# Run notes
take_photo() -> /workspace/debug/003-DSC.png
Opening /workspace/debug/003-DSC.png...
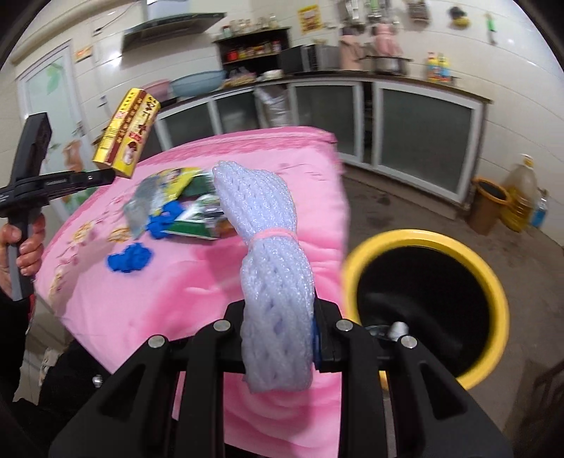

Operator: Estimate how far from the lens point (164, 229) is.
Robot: 29.7 centimetres
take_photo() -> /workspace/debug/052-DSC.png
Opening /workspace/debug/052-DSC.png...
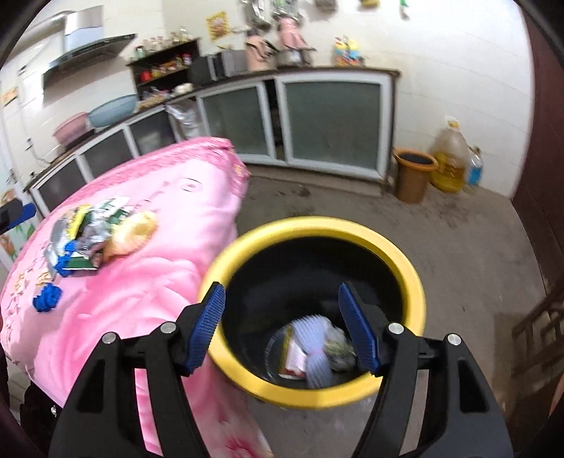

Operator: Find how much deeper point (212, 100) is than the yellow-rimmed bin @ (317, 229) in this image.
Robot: 96.8 centimetres
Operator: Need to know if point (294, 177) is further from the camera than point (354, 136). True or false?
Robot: true
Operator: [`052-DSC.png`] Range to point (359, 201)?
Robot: 118.7 centimetres
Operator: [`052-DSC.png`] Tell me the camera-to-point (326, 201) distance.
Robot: 122.7 centimetres
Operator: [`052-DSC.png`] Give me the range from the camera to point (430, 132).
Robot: 118.9 centimetres
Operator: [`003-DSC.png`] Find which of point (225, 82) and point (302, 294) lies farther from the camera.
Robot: point (225, 82)
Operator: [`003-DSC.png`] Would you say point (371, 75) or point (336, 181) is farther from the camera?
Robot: point (371, 75)
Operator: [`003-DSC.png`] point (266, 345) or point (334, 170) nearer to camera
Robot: point (266, 345)
